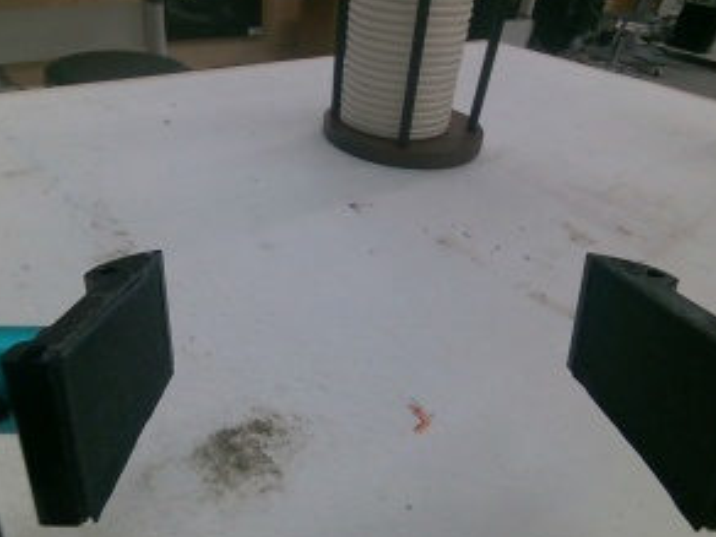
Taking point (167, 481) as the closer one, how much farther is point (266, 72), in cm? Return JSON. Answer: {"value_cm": 34.0}
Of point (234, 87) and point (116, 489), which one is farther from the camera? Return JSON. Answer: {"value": "point (234, 87)"}
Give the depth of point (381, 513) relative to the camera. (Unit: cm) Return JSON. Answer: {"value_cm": 13.8}
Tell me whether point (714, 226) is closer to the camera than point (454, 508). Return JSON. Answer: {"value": false}
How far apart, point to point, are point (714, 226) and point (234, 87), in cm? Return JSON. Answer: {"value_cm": 34.7}
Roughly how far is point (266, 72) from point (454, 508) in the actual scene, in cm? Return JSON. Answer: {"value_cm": 42.5}
